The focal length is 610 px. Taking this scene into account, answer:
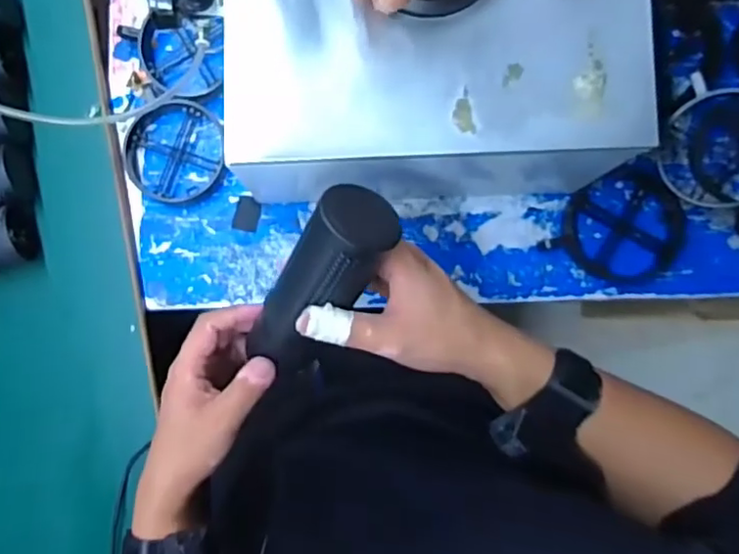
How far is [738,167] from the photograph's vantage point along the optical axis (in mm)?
597

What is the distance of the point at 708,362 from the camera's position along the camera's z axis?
1.37 meters

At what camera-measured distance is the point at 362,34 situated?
0.44 m

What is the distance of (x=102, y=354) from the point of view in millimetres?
565

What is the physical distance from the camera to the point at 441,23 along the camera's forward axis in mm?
446

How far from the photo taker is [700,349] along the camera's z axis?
1369mm

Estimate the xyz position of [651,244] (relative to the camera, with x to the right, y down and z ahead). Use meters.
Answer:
(0.258, -0.030, 0.591)

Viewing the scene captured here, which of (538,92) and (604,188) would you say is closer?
(538,92)

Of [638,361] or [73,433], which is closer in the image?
[73,433]

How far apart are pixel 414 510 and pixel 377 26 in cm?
33.0

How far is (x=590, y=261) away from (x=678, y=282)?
0.297ft

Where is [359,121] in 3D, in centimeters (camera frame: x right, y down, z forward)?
(-0.8, -11.1, 44.0)

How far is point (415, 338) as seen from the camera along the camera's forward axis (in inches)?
15.57

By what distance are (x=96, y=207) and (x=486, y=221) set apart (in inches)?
14.82

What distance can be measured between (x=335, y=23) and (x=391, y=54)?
4.7 centimetres

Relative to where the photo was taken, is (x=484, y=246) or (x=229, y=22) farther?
(x=484, y=246)

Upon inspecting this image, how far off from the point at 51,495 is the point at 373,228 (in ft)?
1.44

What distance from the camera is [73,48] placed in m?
0.59

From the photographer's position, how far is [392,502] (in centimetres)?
38.5

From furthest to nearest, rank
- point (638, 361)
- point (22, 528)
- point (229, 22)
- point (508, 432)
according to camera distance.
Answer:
point (638, 361)
point (22, 528)
point (229, 22)
point (508, 432)

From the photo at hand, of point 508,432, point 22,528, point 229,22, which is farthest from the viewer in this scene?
point 22,528

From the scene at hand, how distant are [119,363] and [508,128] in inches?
15.81

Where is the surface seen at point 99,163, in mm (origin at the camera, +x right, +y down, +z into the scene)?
(-263, -110, 574)
